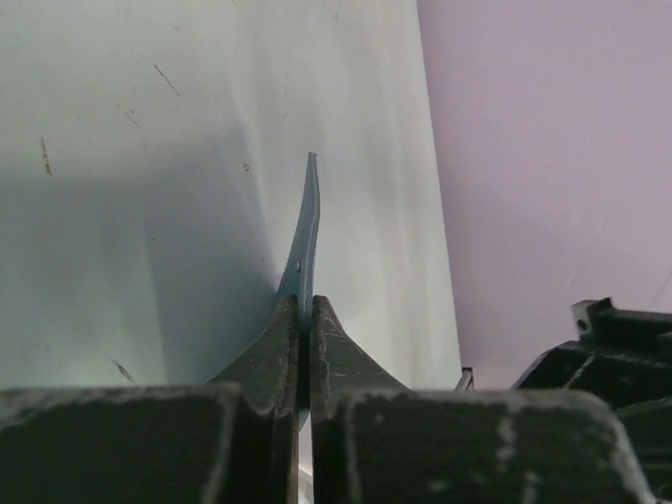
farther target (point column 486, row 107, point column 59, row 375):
point column 486, row 107
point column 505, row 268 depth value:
29 inches
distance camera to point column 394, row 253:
17 inches
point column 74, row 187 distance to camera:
5 inches
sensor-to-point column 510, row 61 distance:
28 inches
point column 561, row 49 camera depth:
27 inches
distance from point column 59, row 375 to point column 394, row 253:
13 inches
